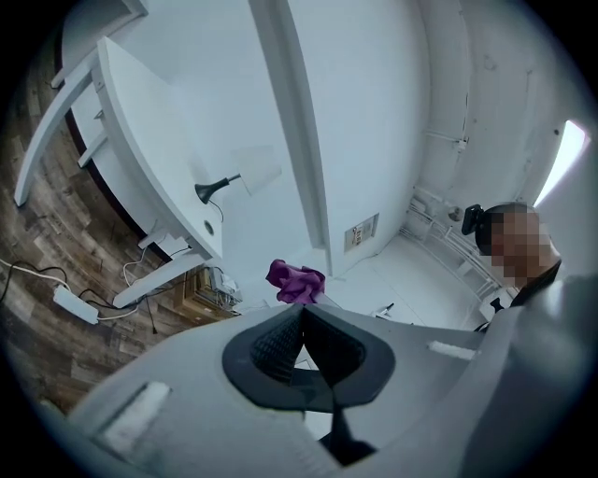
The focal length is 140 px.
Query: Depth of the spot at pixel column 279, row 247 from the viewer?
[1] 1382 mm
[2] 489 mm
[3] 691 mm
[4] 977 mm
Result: 1
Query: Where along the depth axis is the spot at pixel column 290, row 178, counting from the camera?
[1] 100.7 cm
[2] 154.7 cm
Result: 1
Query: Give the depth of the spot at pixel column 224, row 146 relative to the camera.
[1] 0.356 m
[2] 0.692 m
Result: 2
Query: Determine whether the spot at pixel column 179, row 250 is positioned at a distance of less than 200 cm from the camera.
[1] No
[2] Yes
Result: 2
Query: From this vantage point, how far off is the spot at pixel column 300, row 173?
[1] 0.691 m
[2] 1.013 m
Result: 2
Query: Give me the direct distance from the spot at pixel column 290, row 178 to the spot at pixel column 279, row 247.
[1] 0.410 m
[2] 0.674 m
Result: 2
